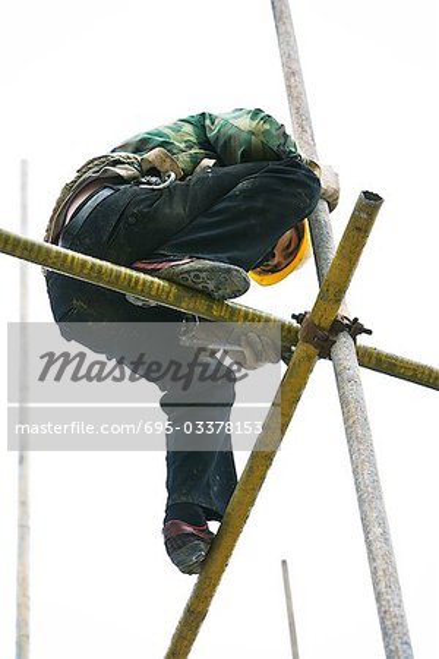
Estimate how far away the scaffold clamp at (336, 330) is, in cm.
845.3
